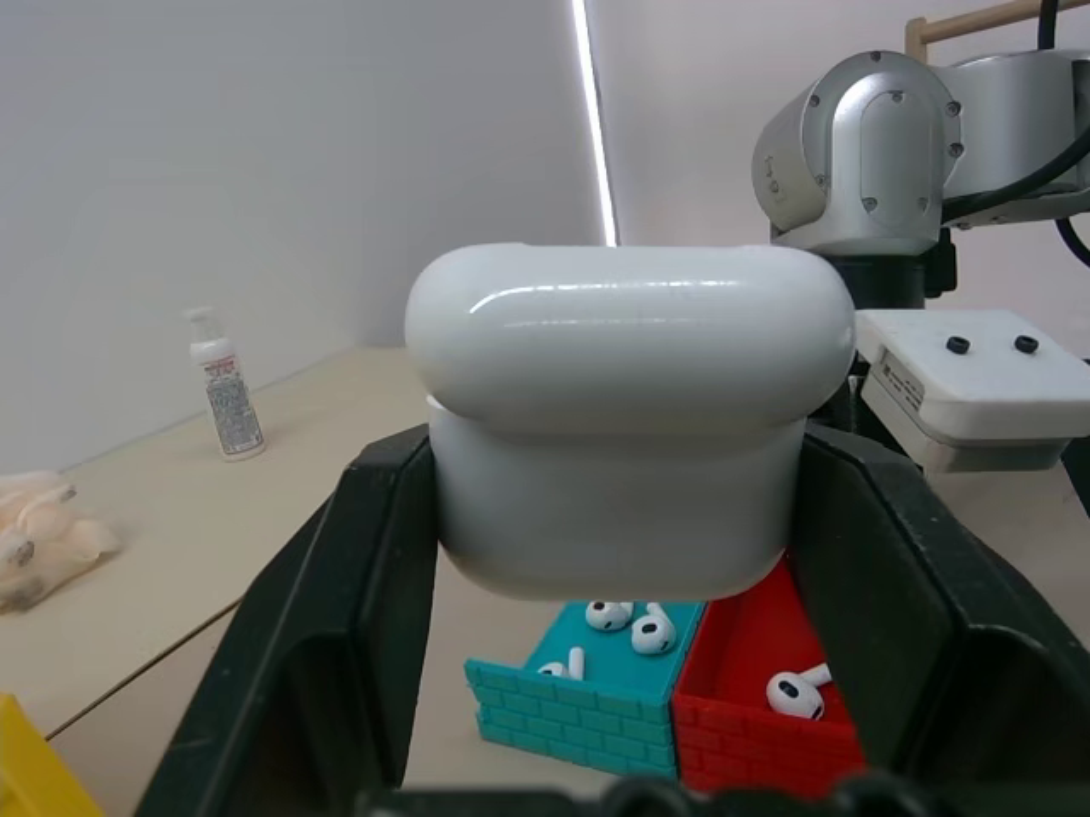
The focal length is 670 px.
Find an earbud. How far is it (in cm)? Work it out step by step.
Position in the image: (607, 617)
Edge pixels: (586, 616), (631, 616)
Apparent span = 631 - 586 = 45 px
Real span ≈ 1.8 cm
Depth = focal length · real span / apparent span = 670 · 1.8 / 45 = 26.8 cm
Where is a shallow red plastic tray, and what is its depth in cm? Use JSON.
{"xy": [736, 744], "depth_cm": 18.9}
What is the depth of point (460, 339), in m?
0.073
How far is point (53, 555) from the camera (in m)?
0.396
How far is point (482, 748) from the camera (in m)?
0.231
